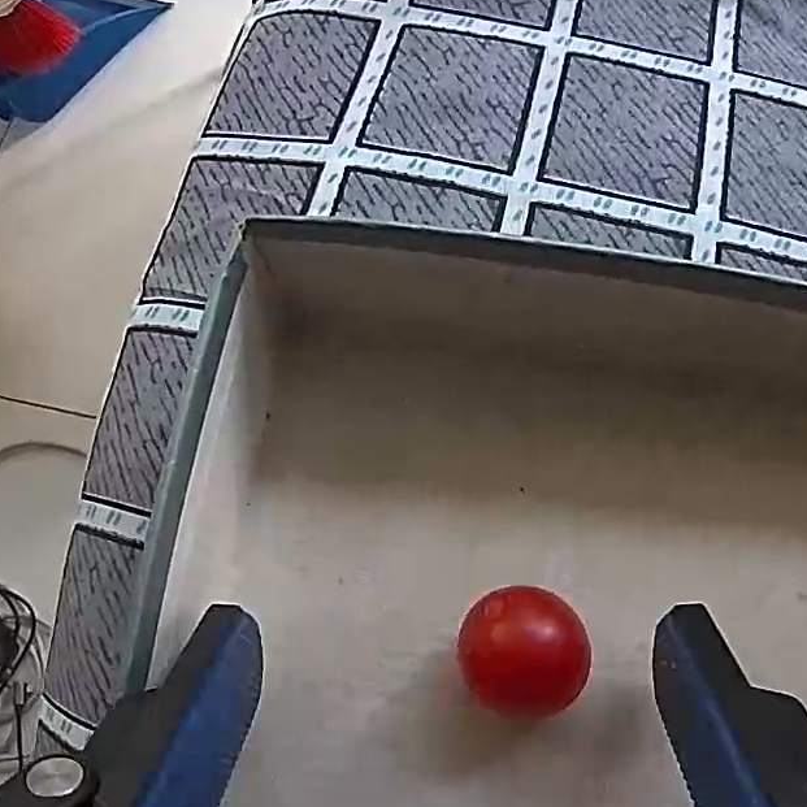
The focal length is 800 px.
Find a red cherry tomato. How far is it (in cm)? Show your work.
Location: (524, 651)
Opposite edges: (456, 652), (591, 652)
Apparent size = 591 − 456 = 135 px
Actual size ≈ 2.1 cm
Distance = focal length × actual size / apparent size = 800 × 2.1 / 135 = 12.4 cm
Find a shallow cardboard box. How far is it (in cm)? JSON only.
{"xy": [711, 332], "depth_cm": 13.0}
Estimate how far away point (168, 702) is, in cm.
8.9
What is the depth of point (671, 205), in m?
0.16
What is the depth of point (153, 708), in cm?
8.8
